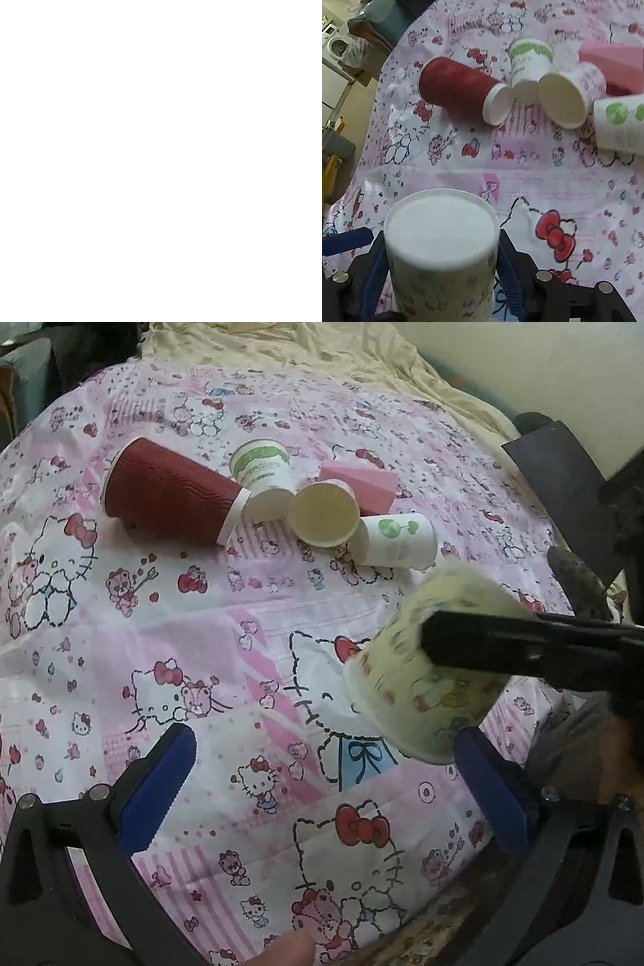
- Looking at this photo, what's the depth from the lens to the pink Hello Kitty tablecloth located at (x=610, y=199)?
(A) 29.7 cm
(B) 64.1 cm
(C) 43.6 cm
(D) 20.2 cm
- D
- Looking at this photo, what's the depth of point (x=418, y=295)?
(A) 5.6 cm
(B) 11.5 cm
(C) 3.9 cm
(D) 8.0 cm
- D
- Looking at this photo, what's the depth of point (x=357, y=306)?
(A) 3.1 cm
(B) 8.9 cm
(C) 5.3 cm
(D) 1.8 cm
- C
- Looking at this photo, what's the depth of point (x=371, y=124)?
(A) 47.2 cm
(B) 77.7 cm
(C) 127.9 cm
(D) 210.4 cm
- A
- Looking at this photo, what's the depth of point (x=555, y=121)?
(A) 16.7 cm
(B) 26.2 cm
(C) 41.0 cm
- B
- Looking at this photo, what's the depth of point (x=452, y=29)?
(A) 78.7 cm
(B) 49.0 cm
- B
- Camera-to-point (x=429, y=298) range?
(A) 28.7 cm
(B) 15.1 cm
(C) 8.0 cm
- C
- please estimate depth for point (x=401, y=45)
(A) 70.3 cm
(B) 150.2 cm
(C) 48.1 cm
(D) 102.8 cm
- C
